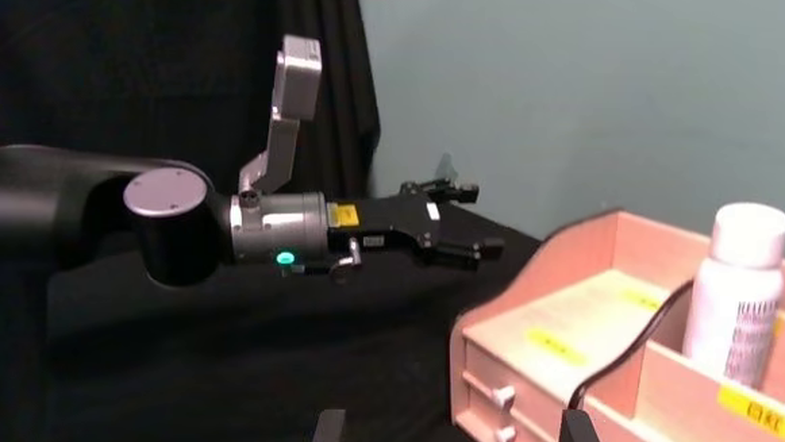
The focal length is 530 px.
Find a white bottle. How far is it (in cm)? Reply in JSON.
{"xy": [739, 279], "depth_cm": 28.3}
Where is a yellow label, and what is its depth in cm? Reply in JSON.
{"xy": [739, 403], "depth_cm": 28.6}
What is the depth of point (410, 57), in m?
0.927
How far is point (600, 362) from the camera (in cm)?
35.0
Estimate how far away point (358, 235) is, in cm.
44.2
